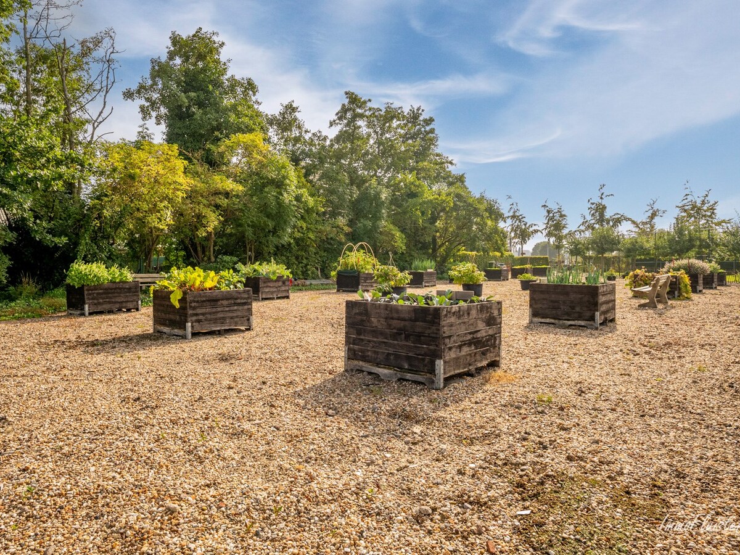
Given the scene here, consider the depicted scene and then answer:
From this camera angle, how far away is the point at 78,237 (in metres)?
13.1

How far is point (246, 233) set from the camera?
1832 cm

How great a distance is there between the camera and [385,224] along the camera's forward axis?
1032 inches

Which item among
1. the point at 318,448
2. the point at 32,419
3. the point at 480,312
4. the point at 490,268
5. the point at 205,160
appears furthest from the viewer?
the point at 490,268

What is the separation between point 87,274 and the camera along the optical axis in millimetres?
9769

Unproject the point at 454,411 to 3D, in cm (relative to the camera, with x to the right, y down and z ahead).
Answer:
(74, 117, 386)

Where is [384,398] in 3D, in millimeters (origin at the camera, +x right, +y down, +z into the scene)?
(138, 1161, 4223)

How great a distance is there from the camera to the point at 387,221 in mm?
26872

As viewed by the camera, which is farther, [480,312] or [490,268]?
[490,268]

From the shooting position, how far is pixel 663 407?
12.9 ft

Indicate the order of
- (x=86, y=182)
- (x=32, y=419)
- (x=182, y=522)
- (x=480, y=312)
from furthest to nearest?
(x=86, y=182)
(x=480, y=312)
(x=32, y=419)
(x=182, y=522)

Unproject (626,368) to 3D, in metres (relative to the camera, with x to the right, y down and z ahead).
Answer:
(3.13, 1.11, 5.37)

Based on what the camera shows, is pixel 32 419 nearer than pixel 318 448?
No

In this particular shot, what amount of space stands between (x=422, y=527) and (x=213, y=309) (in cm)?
618

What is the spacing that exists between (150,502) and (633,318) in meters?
9.99

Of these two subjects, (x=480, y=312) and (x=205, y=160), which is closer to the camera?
(x=480, y=312)

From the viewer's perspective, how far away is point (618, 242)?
1232 inches

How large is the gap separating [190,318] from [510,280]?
80.8 ft

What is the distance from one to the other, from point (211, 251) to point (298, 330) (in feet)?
37.3

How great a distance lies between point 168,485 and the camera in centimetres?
263

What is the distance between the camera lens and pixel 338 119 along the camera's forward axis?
28.7 meters

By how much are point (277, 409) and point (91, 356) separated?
3670 millimetres

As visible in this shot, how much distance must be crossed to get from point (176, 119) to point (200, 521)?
21315 mm
